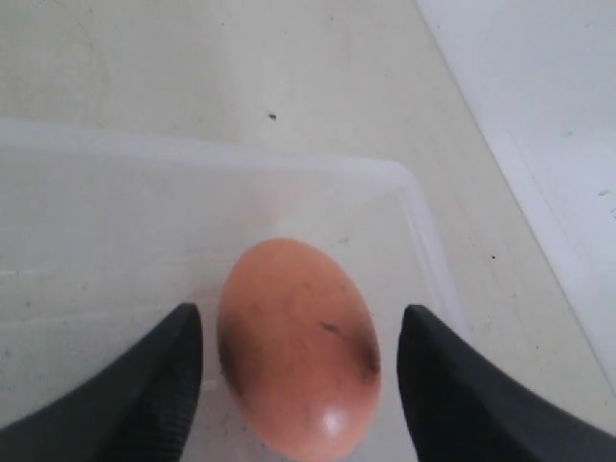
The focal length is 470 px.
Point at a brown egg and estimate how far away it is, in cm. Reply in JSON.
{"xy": [298, 346], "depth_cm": 10.6}
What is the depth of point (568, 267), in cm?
27.6
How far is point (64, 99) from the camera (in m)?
0.156
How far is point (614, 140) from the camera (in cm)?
25.0
